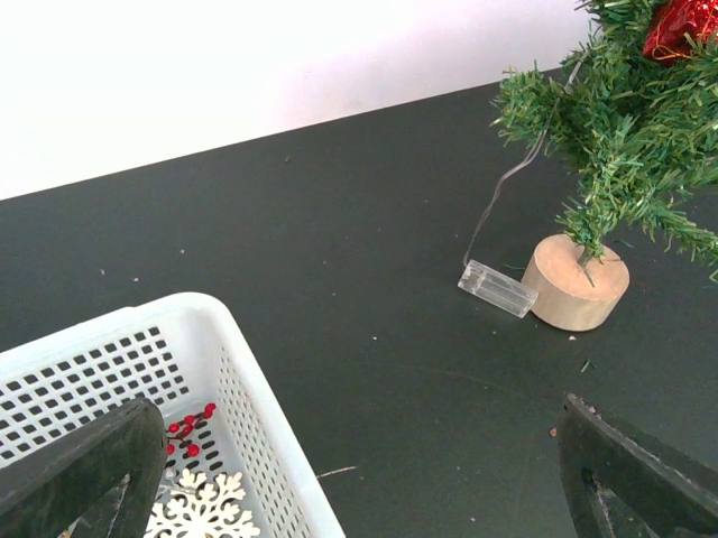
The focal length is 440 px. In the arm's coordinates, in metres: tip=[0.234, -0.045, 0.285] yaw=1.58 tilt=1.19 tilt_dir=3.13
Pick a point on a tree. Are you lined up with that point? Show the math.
Tree: at (634, 126)
Where the gripper would land, going straight down: below the picture
Offset right in the picture ≈ 0.188 m
Offset up in the picture ≈ 0.239 m
Picture right, in the arm's axes = (cos(yaw), sin(yaw)) = (cos(1.58), sin(1.58)) = (-0.009, 1.000)
Picture up, in the arm's axes = (-sin(yaw), cos(yaw)) = (-1.000, -0.009)
Move = offset right · picture right + offset up · picture up = 0.188 · (-0.009, 1.000) + 0.239 · (-1.000, -0.009) = (-0.241, 0.186) m
New position = tip + move = (0.234, -0.045) + (-0.241, 0.186) = (-0.007, 0.141) m
Length of the move = √((-0.241)² + 0.186²) = 0.304 m
Lined up (within 0.02 m)? 0.304 ≥ 0.02, so no
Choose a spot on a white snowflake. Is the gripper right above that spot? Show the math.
White snowflake: at (208, 512)
Where the gripper would land, going straight down: below the picture
Offset right in the picture ≈ -0.104 m
Offset up in the picture ≈ 0.045 m
Picture right, in the arm's axes = (cos(yaw), sin(yaw)) = (cos(1.58), sin(1.58)) = (-0.009, 1.000)
Picture up, in the arm's axes = (-sin(yaw), cos(yaw)) = (-1.000, -0.009)
Move = offset right · picture right + offset up · picture up = -0.104 · (-0.009, 1.000) + 0.045 · (-1.000, -0.009) = (-0.044, -0.104) m
New position = tip + move = (0.234, -0.045) + (-0.044, -0.104) = (0.190, -0.149) m
Length of the move = √((-0.044)² + (-0.104)²) = 0.113 m
Lined up (within 0.02 m)? 0.113 ≥ 0.02, so no
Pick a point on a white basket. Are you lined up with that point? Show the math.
White basket: at (175, 350)
Where the gripper would land, going straight down: below the picture
Offset right in the picture ≈ -0.140 m
Offset up in the picture ≈ 0.146 m
Picture right, in the arm's axes = (cos(yaw), sin(yaw)) = (cos(1.58), sin(1.58)) = (-0.009, 1.000)
Picture up, in the arm's axes = (-sin(yaw), cos(yaw)) = (-1.000, -0.009)
Move = offset right · picture right + offset up · picture up = -0.140 · (-0.009, 1.000) + 0.146 · (-1.000, -0.009) = (-0.145, -0.141) m
New position = tip + move = (0.234, -0.045) + (-0.145, -0.141) = (0.089, -0.186) m
Length of the move = √((-0.145)² + (-0.141)²) = 0.202 m
Lined up (within 0.02 m)? 0.202 ≥ 0.02, so no
